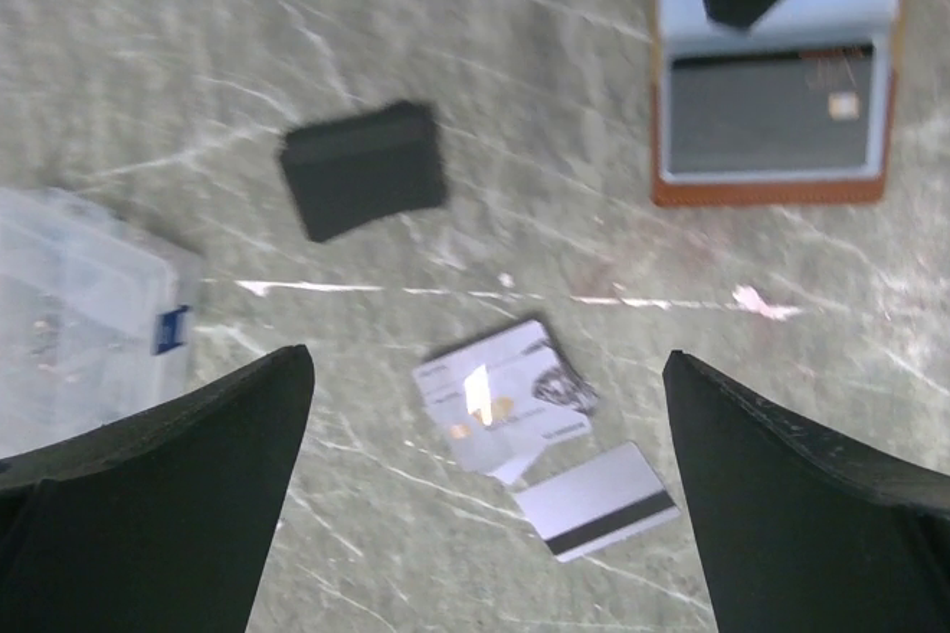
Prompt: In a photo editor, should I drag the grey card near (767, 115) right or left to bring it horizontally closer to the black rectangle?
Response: left

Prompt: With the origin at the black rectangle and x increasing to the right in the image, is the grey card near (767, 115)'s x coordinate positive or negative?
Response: positive

